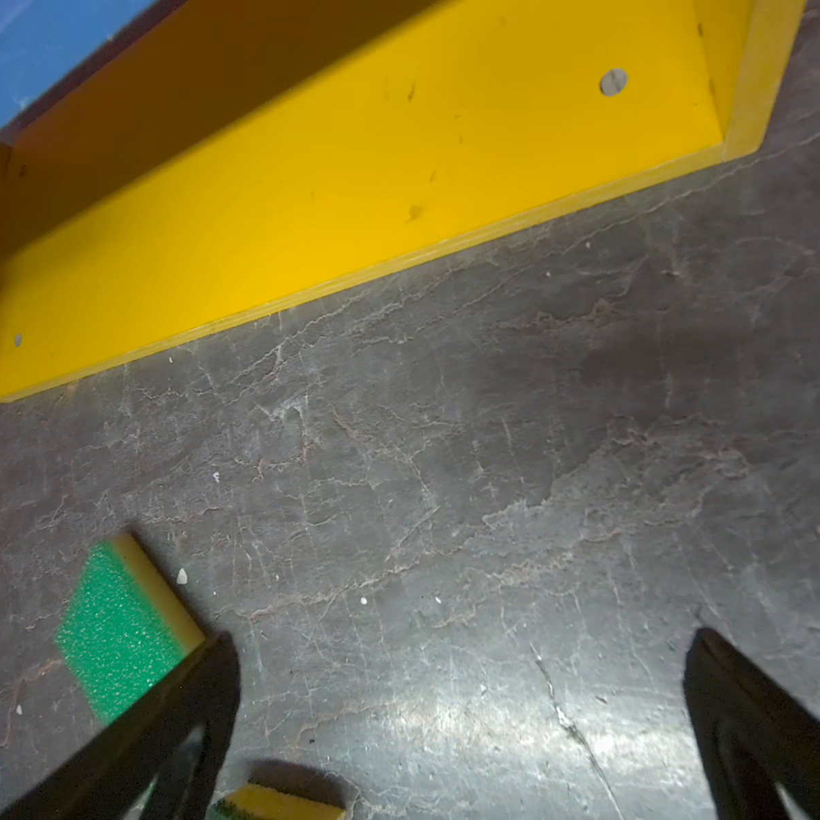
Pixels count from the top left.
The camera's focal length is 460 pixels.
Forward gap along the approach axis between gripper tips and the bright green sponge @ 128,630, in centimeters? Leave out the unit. 10.7
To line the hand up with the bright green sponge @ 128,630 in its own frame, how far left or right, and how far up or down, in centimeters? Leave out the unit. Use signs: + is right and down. (-17.8, 12.6)
